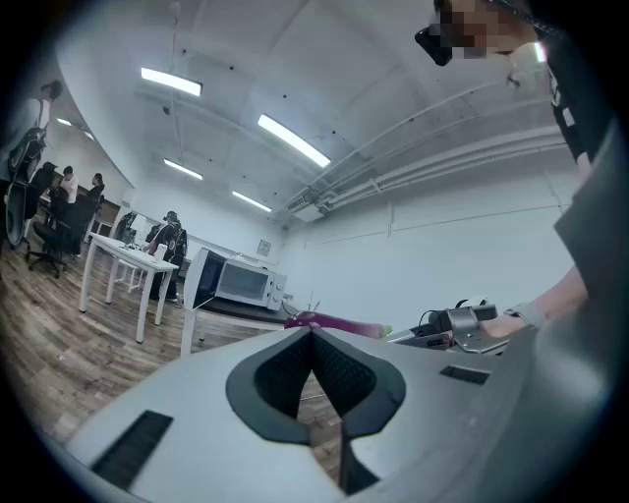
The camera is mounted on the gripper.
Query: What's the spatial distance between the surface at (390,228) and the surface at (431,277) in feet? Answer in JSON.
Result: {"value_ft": 3.5}
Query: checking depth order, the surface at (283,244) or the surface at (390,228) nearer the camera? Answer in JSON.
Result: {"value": "surface at (390,228)"}
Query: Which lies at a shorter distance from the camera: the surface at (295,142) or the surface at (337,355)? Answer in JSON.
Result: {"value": "surface at (337,355)"}
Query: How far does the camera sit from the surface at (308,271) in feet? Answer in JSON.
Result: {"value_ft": 12.1}
